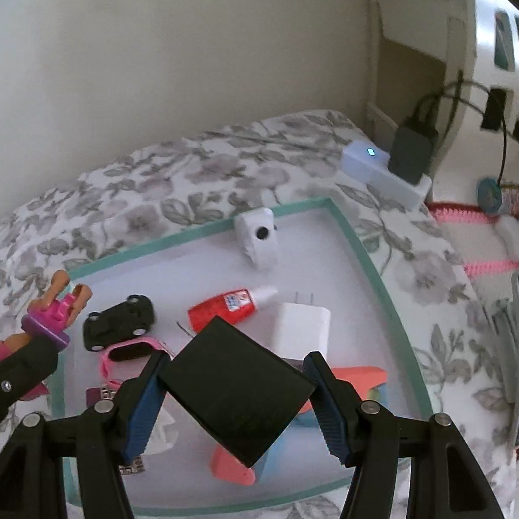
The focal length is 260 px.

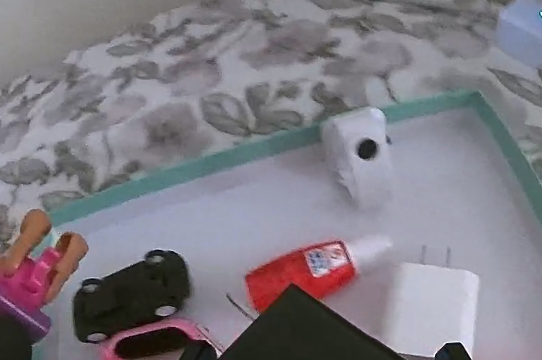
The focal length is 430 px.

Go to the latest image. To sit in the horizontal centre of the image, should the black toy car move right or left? Right.
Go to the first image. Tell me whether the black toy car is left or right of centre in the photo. Left.
